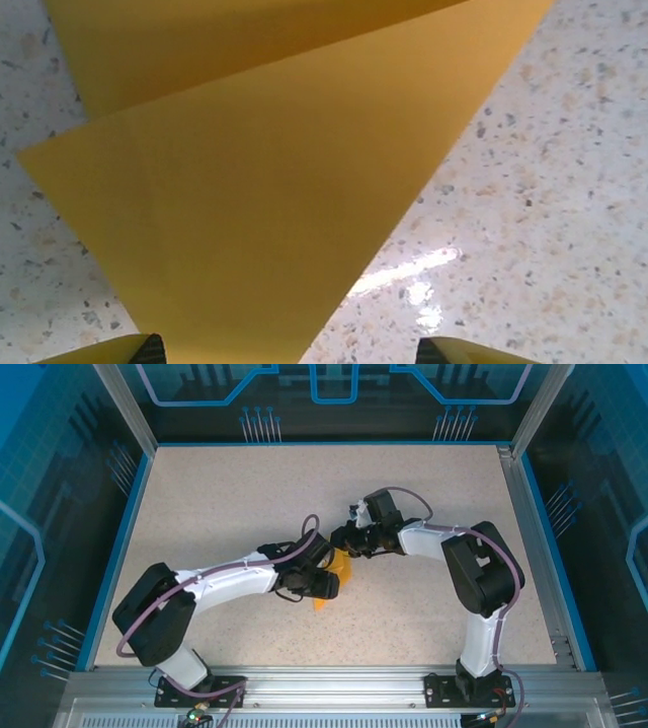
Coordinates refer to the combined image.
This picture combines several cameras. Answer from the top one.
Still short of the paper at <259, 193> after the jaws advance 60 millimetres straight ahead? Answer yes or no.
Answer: No
